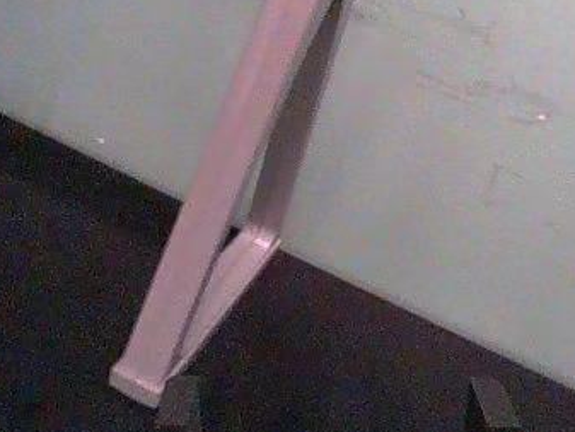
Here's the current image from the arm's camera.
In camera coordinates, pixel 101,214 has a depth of 43.0 centimetres.
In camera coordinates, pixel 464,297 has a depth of 44.2 centimetres.
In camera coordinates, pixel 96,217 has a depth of 42.5 centimetres.
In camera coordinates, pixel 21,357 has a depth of 31.2 centimetres.
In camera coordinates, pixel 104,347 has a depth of 33.4 centimetres.
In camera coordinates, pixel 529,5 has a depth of 36.3 centimetres.
